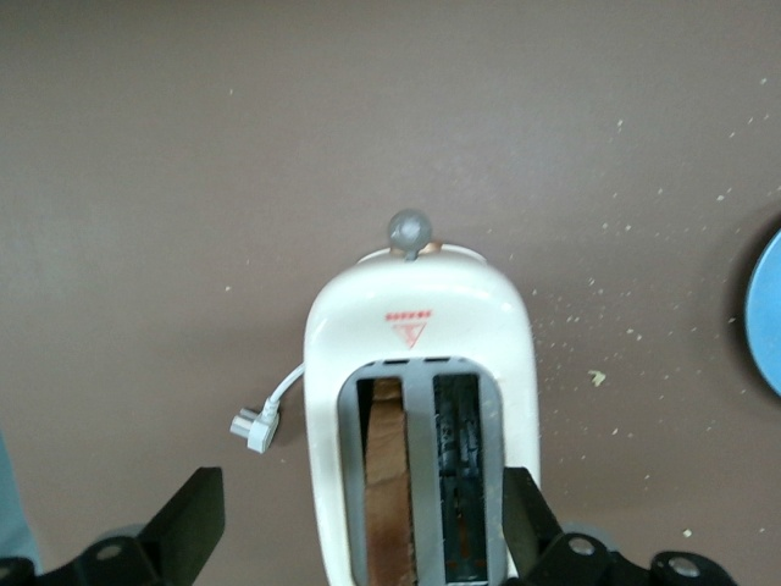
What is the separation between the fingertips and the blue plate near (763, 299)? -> The gap is 0.381 m.
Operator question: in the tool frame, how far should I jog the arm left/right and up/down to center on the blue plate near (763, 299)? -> It's 0.308 m right and 0.042 m up.
